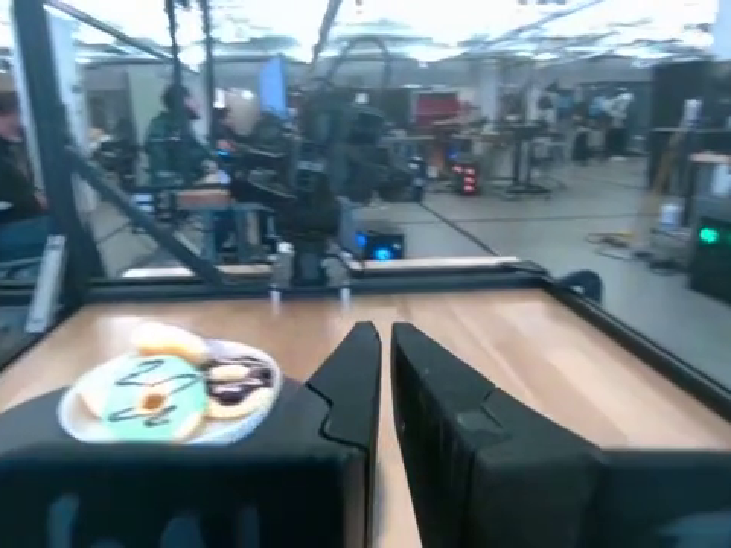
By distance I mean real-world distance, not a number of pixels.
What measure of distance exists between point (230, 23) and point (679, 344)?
12.572ft

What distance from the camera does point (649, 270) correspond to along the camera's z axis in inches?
145.99

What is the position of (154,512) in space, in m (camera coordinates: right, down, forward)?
(-0.015, 0.017, 0.034)

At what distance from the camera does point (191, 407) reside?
396 millimetres

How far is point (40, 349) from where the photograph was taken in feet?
1.92

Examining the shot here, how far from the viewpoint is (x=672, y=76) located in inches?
171.32

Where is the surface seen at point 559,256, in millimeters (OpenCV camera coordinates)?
(1504, -136, 3964)

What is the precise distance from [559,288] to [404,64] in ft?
14.52

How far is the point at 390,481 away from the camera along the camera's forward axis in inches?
14.77

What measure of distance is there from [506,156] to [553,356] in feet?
15.41

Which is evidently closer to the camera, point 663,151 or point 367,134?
point 367,134

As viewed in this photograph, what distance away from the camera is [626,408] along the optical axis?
0.47 m

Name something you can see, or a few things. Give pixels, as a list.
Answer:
- white plate (207, 433)

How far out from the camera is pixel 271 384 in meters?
0.46

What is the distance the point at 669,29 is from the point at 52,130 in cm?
528.4

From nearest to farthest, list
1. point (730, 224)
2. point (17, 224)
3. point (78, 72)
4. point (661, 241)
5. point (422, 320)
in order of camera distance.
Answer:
point (422, 320) → point (17, 224) → point (730, 224) → point (78, 72) → point (661, 241)

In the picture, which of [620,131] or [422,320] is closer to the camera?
[422,320]

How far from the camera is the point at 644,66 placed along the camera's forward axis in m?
4.62
